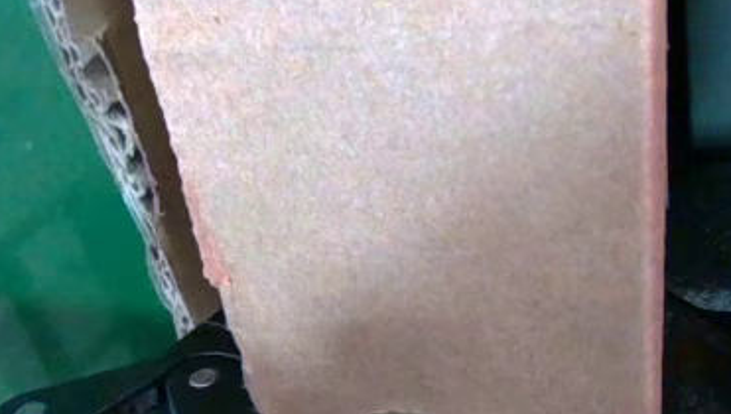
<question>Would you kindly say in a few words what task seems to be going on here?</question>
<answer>Handling cardboard with a gripper</answer>
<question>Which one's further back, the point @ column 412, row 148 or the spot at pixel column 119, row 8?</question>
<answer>the spot at pixel column 119, row 8</answer>
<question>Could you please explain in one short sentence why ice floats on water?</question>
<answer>Ice floats because it is less dense than liquid water.</answer>
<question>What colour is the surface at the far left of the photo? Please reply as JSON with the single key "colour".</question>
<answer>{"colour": "green"}</answer>
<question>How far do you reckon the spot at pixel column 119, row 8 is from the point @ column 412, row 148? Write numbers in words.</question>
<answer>six centimetres</answer>
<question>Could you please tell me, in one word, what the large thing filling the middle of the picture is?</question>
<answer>Cardboard</answer>
